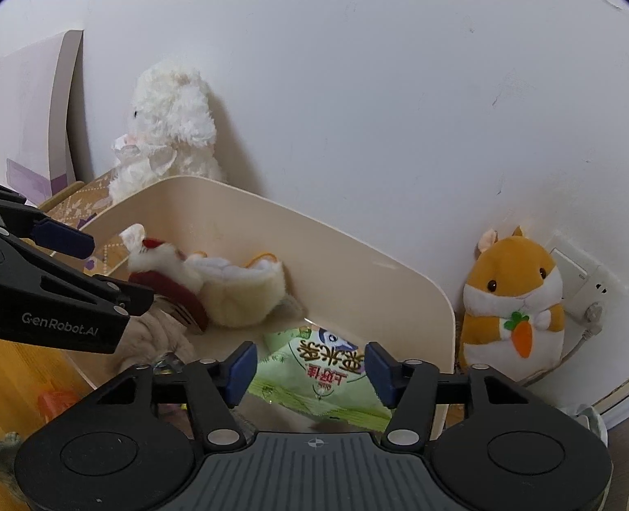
Estimate the extra distance from the camera to the wall socket at (579, 277) compared with the green snack bag at (317, 371). No need to be exact.
7 cm
Estimate the extra distance from the camera to pixel (565, 348) compared with pixel (521, 333). No need to be exact.
9 cm
Depth reading at the orange hamster plush at (517, 302)? No need to be exact.
24 cm
Please give distance of the green snack bag at (317, 371) from the orange hamster plush at (517, 302). No need to be exact.
20 cm
Can you estimate how far pixel (423, 297) is from pixel (168, 384)? No need to be exact.
21 cm
